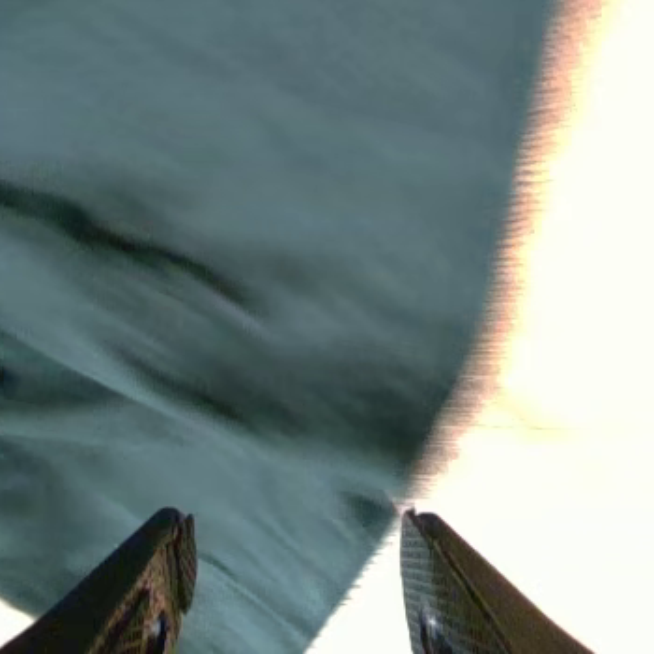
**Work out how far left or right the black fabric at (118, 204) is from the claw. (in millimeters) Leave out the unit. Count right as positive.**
-85

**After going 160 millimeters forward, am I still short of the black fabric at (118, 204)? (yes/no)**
Yes

